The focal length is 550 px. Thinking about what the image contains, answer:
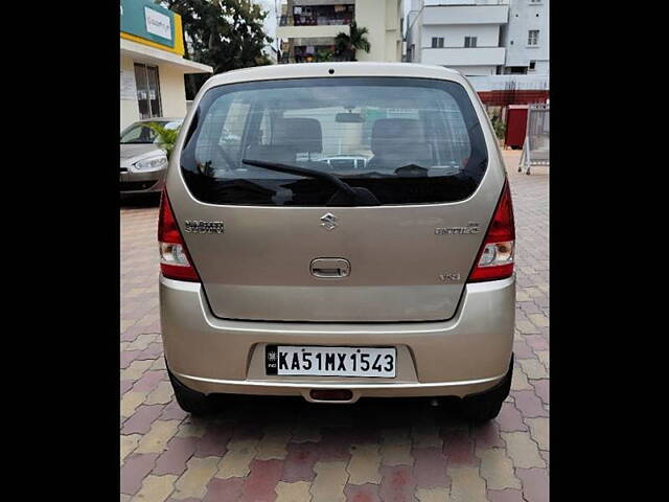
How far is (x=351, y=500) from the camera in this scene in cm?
221

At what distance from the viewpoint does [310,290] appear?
221 centimetres

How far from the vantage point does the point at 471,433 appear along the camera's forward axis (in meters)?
2.67

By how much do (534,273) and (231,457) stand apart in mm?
3927

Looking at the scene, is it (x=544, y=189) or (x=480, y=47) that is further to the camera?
(x=480, y=47)

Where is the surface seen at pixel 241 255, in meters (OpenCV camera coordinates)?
(-0.38, 0.02, 2.22)

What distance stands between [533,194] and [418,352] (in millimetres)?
9313

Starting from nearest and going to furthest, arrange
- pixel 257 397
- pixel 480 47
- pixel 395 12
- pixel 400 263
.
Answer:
pixel 400 263 < pixel 257 397 < pixel 395 12 < pixel 480 47

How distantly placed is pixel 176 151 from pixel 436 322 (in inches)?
53.1

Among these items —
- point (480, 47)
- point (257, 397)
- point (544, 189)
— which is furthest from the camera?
point (480, 47)

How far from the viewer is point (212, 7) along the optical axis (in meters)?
36.2

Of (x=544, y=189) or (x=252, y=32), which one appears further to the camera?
(x=252, y=32)

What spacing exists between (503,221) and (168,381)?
7.15ft

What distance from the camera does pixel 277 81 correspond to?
2.42m

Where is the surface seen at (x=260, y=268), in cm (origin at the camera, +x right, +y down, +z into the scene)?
(-30, 7, 222)

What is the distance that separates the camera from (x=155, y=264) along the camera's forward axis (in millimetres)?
6043

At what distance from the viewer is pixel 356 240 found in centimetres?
216

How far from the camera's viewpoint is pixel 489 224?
7.23ft

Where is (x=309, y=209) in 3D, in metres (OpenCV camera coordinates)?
(-0.10, -0.16, 2.17)

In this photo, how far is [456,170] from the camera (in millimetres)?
2230

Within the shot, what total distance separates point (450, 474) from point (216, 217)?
148cm

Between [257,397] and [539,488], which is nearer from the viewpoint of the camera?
[539,488]

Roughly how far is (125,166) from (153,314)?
5420 mm
